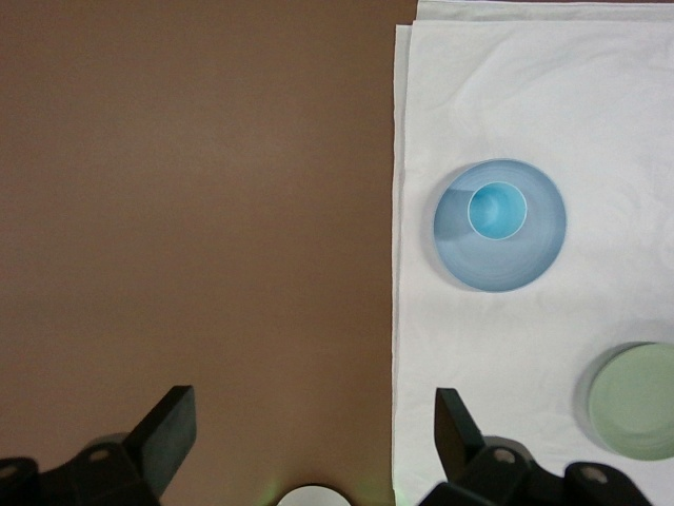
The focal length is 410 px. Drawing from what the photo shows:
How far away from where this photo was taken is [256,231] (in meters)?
0.64

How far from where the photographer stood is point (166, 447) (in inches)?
5.05

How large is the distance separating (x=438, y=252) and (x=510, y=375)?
0.24m

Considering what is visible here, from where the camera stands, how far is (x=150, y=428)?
0.12 metres

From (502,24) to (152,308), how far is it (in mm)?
684

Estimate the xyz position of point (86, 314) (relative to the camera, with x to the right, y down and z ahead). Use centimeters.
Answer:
(-41.6, 9.4, 66.4)

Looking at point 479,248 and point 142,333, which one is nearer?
point 479,248

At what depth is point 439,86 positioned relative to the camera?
593 millimetres

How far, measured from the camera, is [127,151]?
0.62m

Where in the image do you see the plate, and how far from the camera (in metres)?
(532, 248), 0.617 metres

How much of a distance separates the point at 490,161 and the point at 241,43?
40.5 cm

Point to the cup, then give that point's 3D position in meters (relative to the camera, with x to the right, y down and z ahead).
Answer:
(497, 211), at (0.235, -0.069, 0.609)

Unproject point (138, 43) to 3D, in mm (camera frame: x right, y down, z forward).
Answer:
(-298, -315, 597)

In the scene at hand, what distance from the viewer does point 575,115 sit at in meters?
0.59

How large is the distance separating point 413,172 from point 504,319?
274mm

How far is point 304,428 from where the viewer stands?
682 mm

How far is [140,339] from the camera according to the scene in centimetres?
66.8
